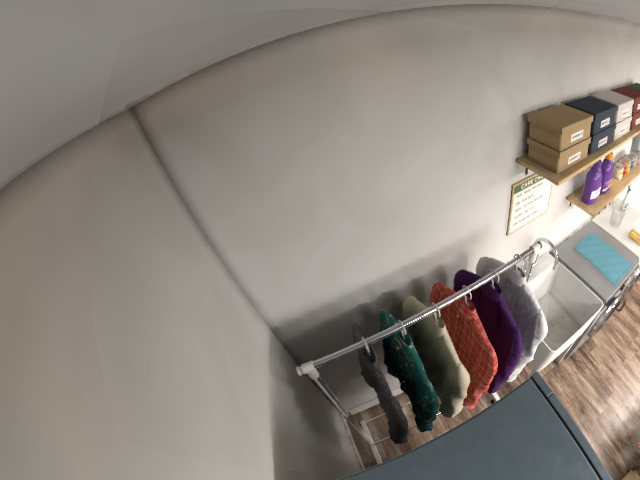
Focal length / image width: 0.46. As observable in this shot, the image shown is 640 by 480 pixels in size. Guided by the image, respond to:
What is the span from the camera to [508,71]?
0.86m

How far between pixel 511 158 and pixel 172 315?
1.40m

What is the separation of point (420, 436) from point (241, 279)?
1.85m

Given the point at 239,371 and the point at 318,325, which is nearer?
the point at 239,371

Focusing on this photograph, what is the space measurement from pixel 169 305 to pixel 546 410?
83.7 centimetres

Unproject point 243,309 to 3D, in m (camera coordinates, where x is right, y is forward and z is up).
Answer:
(-0.272, 1.006, -0.247)

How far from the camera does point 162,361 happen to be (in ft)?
1.35

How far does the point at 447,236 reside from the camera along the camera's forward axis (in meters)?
1.25

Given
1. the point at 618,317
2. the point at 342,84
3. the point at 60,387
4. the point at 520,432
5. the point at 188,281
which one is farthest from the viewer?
the point at 618,317

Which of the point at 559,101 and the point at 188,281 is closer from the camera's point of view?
the point at 188,281

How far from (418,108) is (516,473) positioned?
1043 mm

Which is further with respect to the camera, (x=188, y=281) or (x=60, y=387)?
(x=188, y=281)

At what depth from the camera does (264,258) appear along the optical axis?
103.3cm

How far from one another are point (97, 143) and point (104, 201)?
0.431 ft

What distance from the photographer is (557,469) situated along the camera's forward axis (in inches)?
12.88

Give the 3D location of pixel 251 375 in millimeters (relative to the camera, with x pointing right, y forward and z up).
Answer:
(-197, 774, -391)

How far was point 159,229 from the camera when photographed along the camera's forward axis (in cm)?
60.9

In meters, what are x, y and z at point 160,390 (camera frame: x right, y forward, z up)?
(-0.245, 0.366, -0.231)

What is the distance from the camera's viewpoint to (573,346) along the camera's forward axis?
161.6cm

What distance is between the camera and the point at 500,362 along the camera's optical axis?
1043 millimetres

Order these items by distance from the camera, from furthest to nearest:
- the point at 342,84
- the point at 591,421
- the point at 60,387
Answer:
the point at 591,421
the point at 342,84
the point at 60,387

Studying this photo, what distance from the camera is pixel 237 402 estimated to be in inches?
23.60

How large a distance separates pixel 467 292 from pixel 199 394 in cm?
88.2
